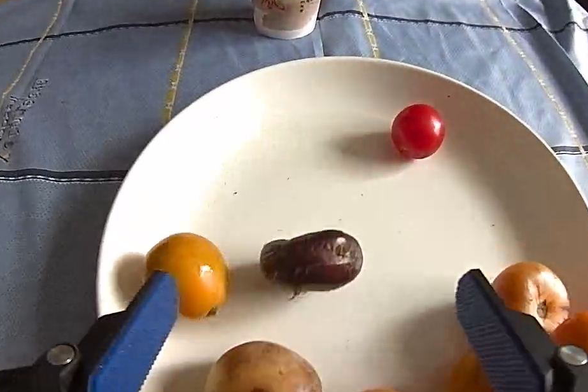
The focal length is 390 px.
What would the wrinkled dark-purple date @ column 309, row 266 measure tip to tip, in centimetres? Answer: 4.5
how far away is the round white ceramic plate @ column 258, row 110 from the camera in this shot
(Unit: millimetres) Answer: 223
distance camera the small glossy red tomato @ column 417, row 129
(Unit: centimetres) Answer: 21.6
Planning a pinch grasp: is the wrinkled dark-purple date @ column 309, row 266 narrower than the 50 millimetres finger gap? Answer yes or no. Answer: Yes.
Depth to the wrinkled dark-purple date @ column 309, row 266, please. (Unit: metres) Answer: 0.160
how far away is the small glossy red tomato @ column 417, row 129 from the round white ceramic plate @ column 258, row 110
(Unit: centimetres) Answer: 9.1
